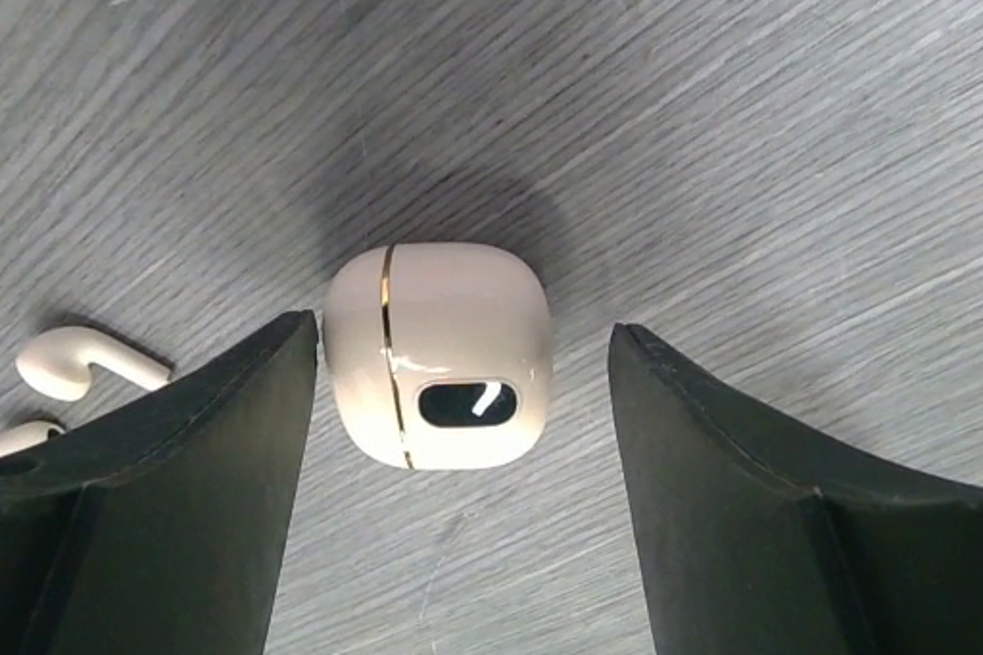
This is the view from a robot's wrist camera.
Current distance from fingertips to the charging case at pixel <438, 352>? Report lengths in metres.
0.015 m
